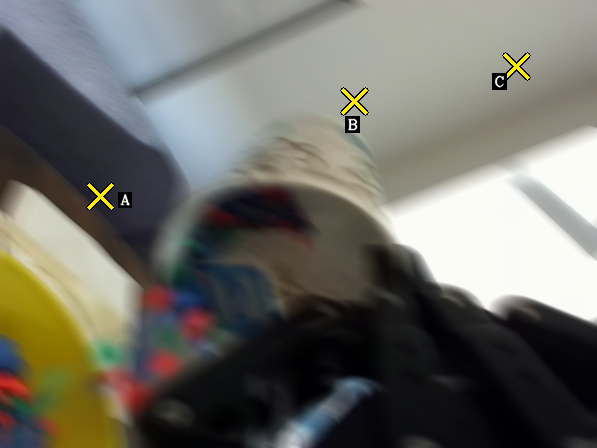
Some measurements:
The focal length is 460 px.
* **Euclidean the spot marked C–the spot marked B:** 0.6 m
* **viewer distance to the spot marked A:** 1.3 m
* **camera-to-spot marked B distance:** 1.7 m
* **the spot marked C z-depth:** 1.6 m
